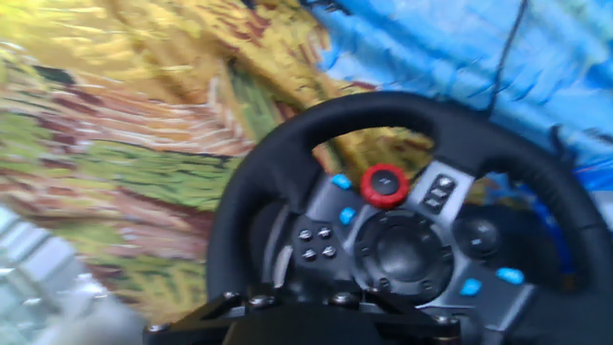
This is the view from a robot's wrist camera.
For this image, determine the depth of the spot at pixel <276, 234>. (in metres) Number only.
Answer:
0.314
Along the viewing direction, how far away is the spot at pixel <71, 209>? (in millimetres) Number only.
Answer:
531
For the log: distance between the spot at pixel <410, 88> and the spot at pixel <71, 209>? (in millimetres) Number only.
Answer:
424
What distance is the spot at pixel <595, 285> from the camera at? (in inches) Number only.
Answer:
10.3
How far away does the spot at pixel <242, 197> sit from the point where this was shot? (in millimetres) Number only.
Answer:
313
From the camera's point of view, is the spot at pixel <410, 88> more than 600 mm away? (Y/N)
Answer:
N
